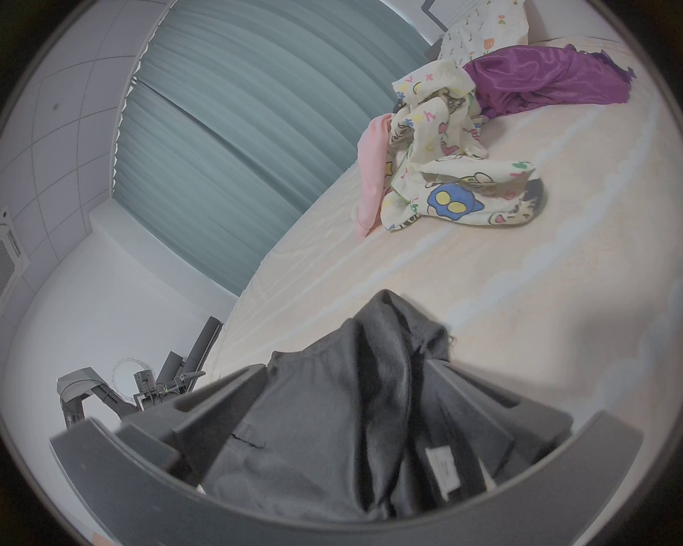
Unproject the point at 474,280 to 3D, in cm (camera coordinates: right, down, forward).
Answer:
(8.5, 0.5, 10.2)

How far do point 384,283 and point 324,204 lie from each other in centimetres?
70.9

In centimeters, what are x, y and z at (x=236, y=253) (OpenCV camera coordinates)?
(-120.7, -22.0, 194.7)

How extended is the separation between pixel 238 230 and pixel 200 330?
1.34m

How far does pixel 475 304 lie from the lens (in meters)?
0.09

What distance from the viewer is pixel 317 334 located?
200 millimetres

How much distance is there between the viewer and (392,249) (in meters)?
0.19

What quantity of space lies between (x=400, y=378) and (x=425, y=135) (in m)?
0.19

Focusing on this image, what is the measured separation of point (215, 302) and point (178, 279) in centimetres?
56.7

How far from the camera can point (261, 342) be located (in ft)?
1.08

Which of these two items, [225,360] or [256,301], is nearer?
[225,360]

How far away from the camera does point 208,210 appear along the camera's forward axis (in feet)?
5.19

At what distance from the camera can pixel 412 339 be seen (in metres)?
0.10

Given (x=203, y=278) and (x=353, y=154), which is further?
(x=203, y=278)

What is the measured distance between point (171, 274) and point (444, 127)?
2.81 meters

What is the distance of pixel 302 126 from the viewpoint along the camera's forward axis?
113.7 cm

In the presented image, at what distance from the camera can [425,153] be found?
0.15 m

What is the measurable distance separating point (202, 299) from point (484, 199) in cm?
268.9

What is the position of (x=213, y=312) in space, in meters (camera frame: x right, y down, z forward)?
(-1.641, 0.506, 2.042)

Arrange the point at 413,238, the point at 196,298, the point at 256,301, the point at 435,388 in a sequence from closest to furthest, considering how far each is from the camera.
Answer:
1. the point at 435,388
2. the point at 413,238
3. the point at 256,301
4. the point at 196,298

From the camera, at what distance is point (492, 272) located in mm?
94

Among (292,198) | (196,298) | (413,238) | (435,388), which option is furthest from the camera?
(196,298)
